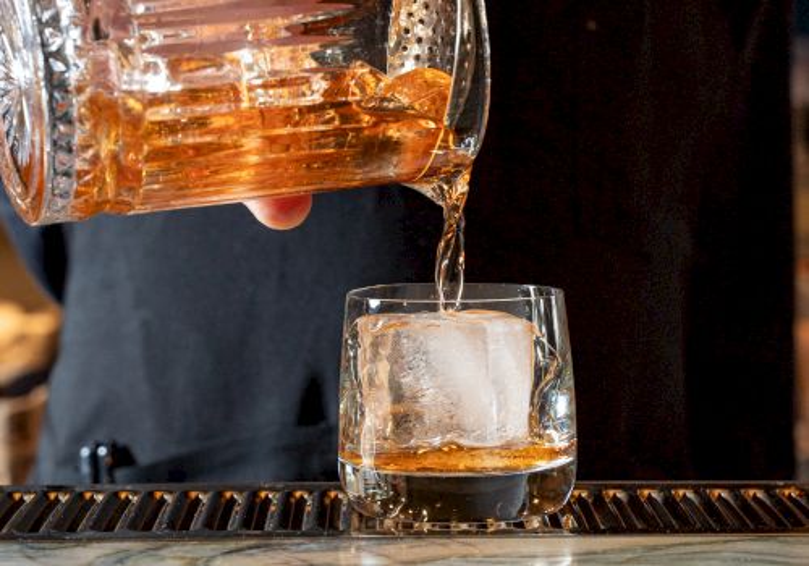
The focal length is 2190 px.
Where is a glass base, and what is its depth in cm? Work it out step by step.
Location: (457, 497)
Edges: (350, 498), (571, 490)
Size in pixels = sqrt((571 - 350)^2 + (498 - 490)^2) = 221 px
Real size: about 8.1 cm
Depth = focal length * real size / size in pixels = 2190 * 8.1 / 221 = 80.3 cm
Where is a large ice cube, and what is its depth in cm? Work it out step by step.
Location: (445, 379)
Edges: (361, 380), (533, 375)
Size in pixels = sqrt((533 - 361)^2 + (380 - 375)^2) = 172 px
Real size: about 6.2 cm
Depth = focal length * real size / size in pixels = 2190 * 6.2 / 172 = 78.9 cm
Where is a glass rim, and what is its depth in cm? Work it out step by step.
Location: (468, 296)
Edges: (347, 295), (563, 291)
Size in pixels = sqrt((563 - 347)^2 + (295 - 291)^2) = 216 px
Real size: about 8.4 cm
Depth = focal length * real size / size in pixels = 2190 * 8.4 / 216 = 85.2 cm
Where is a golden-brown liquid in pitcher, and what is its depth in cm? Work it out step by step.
Location: (262, 138)
Edges: (81, 151), (444, 122)
Size in pixels = sqrt((444 - 81)^2 + (151 - 122)^2) = 364 px
Real size: about 12.9 cm
Depth = focal length * real size / size in pixels = 2190 * 12.9 / 364 = 77.6 cm
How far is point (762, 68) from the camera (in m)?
1.060
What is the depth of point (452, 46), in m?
0.796
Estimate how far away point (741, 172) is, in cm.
106.1
